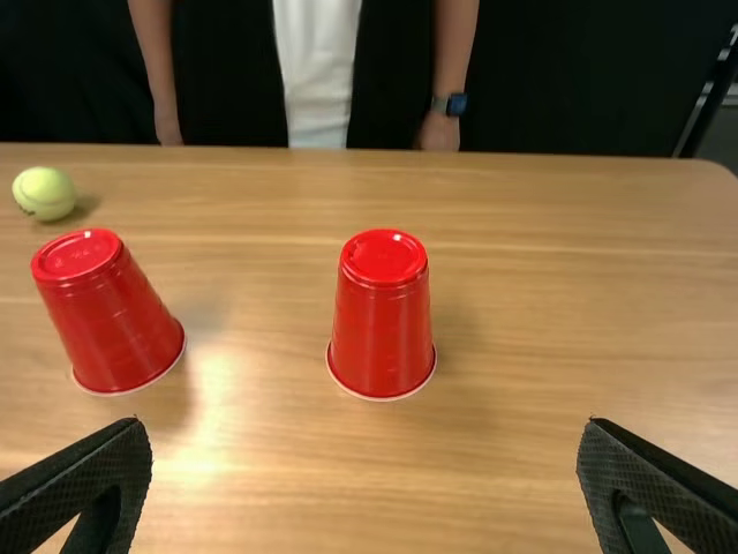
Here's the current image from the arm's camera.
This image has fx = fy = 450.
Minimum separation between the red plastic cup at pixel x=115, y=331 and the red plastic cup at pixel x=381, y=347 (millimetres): 127
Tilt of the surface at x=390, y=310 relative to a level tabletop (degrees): 82
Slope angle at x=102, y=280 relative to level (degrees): 82
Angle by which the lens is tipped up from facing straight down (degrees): 48
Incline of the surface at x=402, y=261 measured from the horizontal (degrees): 3
